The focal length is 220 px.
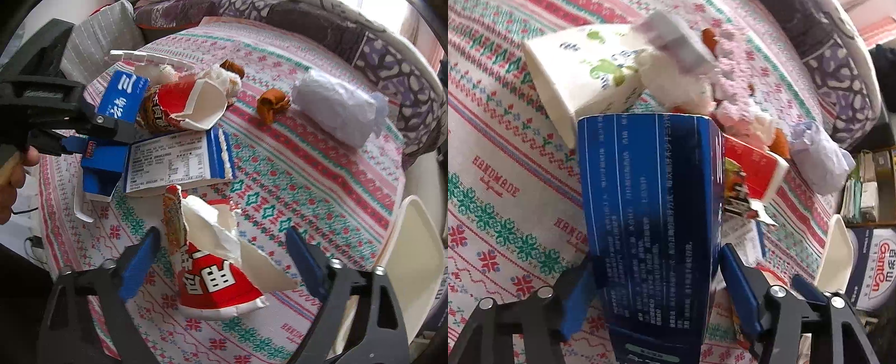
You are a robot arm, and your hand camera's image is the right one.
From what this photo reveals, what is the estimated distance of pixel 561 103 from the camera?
9.6cm

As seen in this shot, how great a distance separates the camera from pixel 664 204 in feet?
0.27

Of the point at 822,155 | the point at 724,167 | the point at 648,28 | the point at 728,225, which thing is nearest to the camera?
the point at 648,28

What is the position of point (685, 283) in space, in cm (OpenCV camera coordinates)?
(0.6, 4.3, 8.6)

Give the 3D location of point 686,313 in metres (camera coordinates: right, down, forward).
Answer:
(0.007, 0.060, 0.088)

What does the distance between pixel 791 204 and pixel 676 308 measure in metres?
0.21

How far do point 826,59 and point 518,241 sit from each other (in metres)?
0.57

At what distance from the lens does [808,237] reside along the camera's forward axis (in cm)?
24.9

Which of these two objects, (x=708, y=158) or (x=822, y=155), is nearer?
(x=708, y=158)

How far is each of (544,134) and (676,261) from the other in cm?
11.1

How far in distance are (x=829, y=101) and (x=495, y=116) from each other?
1.860ft

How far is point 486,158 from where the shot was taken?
0.333ft

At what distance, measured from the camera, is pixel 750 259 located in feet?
0.55

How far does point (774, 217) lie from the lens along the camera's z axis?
8.56 inches

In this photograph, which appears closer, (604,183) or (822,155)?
(604,183)

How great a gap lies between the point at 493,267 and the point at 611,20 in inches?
8.47

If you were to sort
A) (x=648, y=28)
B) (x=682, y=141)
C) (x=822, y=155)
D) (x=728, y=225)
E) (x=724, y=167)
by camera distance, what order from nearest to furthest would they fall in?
1. (x=648, y=28)
2. (x=682, y=141)
3. (x=724, y=167)
4. (x=728, y=225)
5. (x=822, y=155)

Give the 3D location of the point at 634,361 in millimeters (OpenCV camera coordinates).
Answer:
(-23, 113, 102)

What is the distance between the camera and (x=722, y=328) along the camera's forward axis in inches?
6.68

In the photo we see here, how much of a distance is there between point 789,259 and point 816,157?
0.402ft

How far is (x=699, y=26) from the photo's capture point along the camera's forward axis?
19.8 centimetres

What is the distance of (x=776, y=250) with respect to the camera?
0.22m

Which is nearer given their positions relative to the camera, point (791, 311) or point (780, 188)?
point (791, 311)
